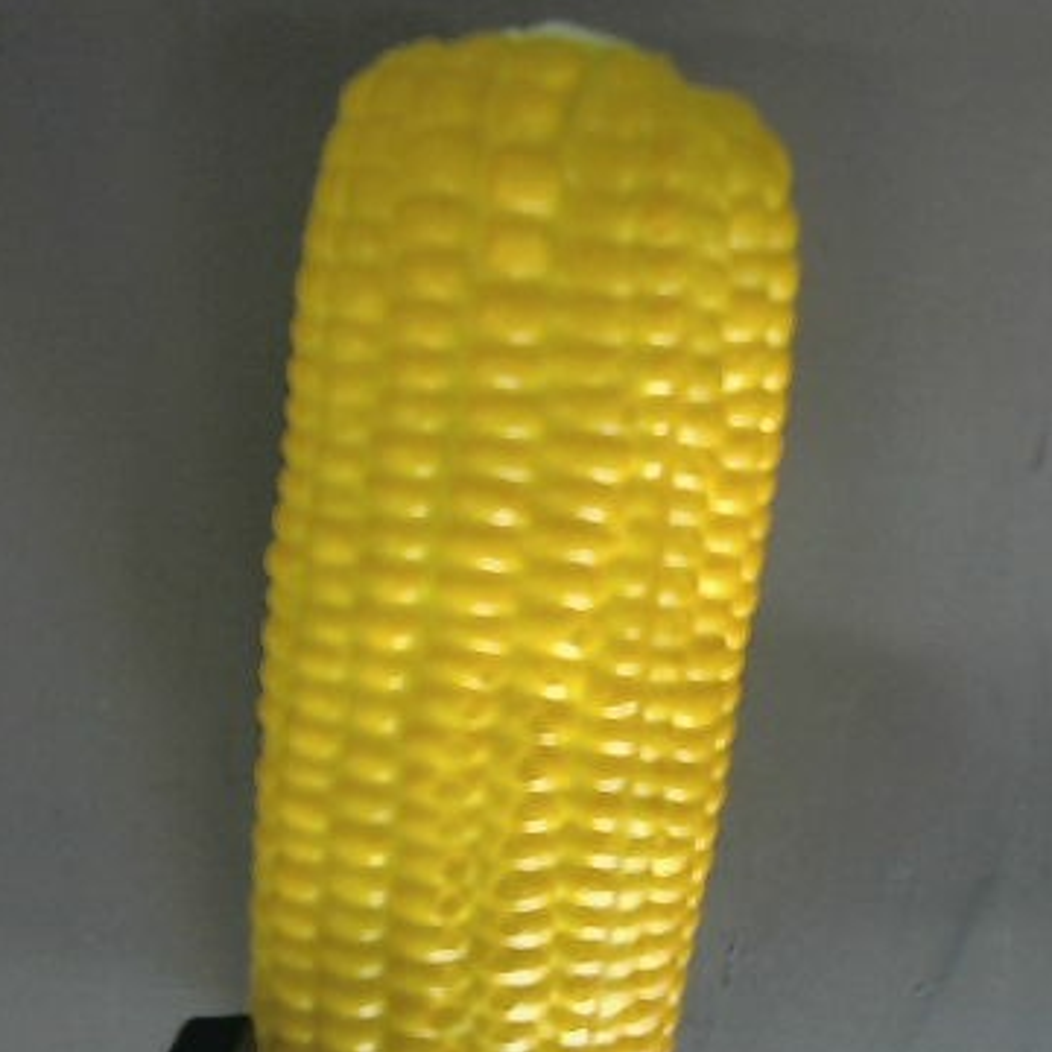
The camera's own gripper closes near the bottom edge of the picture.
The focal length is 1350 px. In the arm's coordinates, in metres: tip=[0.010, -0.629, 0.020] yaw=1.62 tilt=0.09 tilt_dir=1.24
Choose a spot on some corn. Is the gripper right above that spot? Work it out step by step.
Corn: pixel (542, 325)
Spot straight below the gripper: (658, 1042)
Offset right in the picture ≈ -0.015 m
Offset up in the picture ≈ 0.084 m
Picture right, in the arm's axes = (cos(yaw), sin(yaw)) = (cos(1.62), sin(1.62)) = (-0.049, 0.999)
Picture up, in the arm's axes = (-sin(yaw), cos(yaw)) = (-0.999, -0.049)
Move = offset right × picture right + offset up × picture up = -0.015 × (-0.049, 0.999) + 0.084 × (-0.999, -0.049) = (-0.083, -0.019) m
New position = tip + move = (0.010, -0.629) + (-0.083, -0.019) = (-0.073, -0.648) m
Distance to move = √((-0.083)² + (-0.019)²) = 0.085 m
Lined up (within 0.02 m)? 0.085 ≥ 0.02, so no
